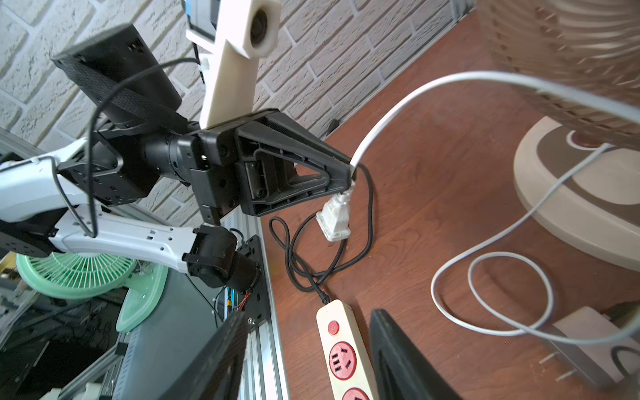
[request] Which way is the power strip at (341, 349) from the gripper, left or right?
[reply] Right, as far as I can tell.
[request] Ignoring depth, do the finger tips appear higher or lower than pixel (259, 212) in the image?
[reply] The finger tips are lower in the image.
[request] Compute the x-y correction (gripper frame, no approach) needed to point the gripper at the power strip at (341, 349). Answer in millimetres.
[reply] Shift 38 millimetres right and 197 millimetres down.
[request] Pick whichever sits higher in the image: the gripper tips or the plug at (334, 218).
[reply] The plug at (334, 218) is higher in the image.
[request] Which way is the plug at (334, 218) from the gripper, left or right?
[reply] Right, as far as I can tell.
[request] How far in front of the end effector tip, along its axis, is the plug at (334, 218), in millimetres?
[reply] The plug at (334, 218): 82 millimetres.
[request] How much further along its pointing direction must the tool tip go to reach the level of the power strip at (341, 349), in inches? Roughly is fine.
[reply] Roughly 4 inches.
